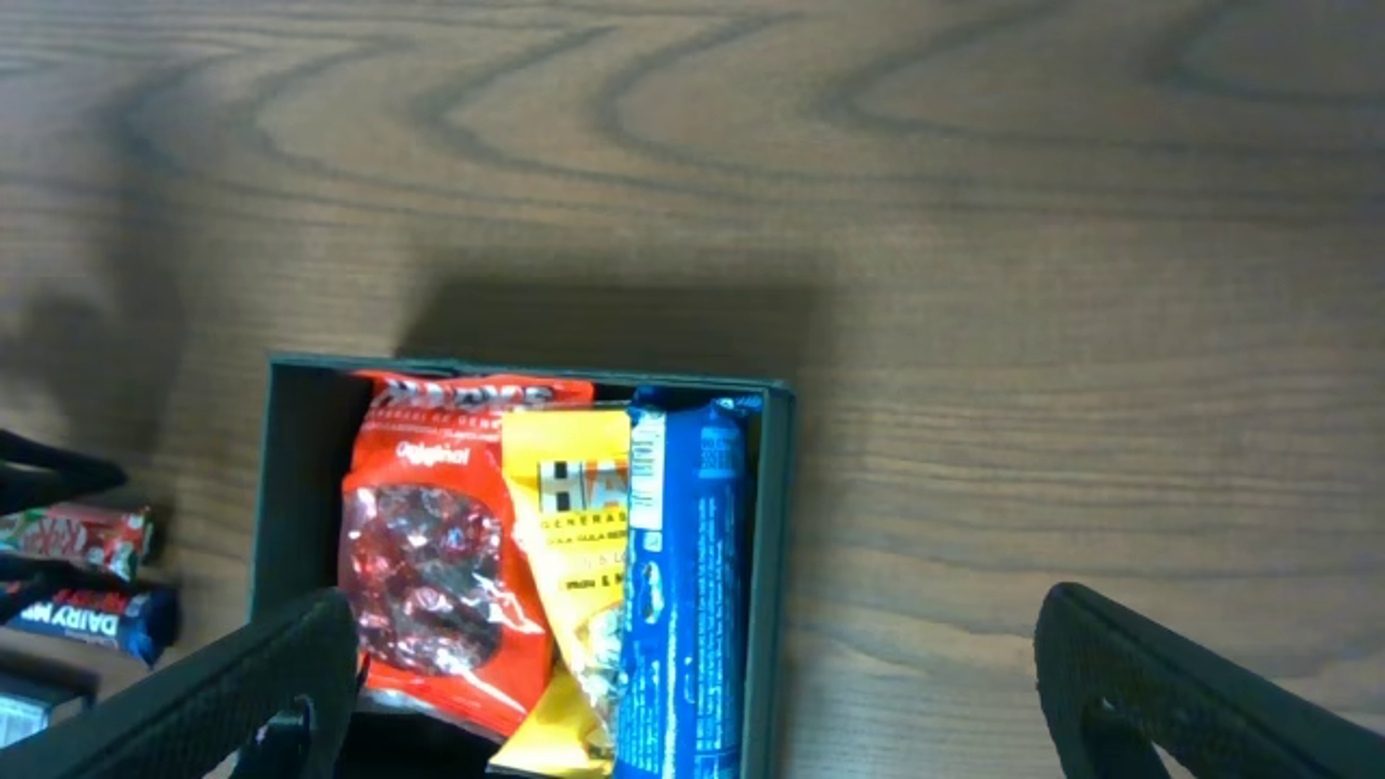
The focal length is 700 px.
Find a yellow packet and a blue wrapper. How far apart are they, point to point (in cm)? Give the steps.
Yellow packet: pixel (565, 446), depth ≈ 27.7 cm
Blue wrapper: pixel (684, 587), depth ≈ 23.6 cm
Gap in the image plane ≈ 6.4 cm
Depth gap = 27.7 - 23.6 = 4.1 cm
Distance = sqrt(gap in the image plane^2 + depth gap^2) = sqrt(6.4^2 + 4.1^2) = 7.6 cm
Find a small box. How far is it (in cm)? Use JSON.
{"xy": [319, 397], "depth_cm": 29.0}
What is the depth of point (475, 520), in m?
0.285
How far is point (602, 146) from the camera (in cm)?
32.9
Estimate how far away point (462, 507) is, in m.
0.287
